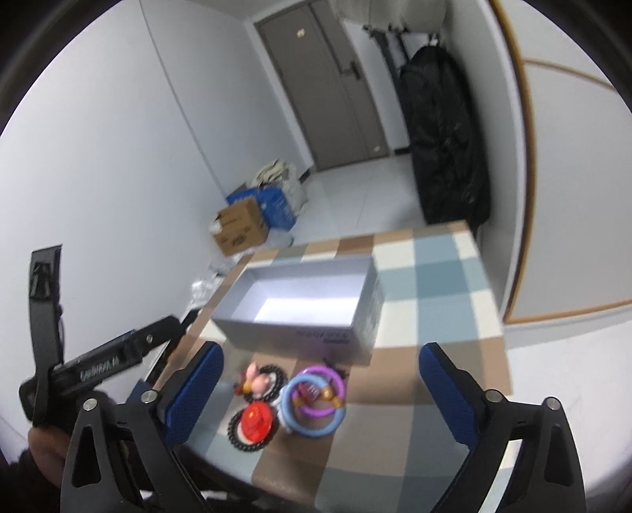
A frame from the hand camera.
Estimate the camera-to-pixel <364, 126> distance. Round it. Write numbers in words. two hundred twelve centimetres
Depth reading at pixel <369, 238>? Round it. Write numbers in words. forty centimetres
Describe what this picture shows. A gripper with blue pads reaches over a table with a checked cloth, where an open, pale box sits beside several colourful ring-shaped items, with a door, a cardboard box and a hanging black bag in the background.
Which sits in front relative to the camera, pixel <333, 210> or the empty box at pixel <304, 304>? the empty box at pixel <304, 304>
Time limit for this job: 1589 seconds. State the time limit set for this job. 1589 seconds
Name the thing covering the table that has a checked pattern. A checked tablecloth
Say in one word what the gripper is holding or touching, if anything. Nothing
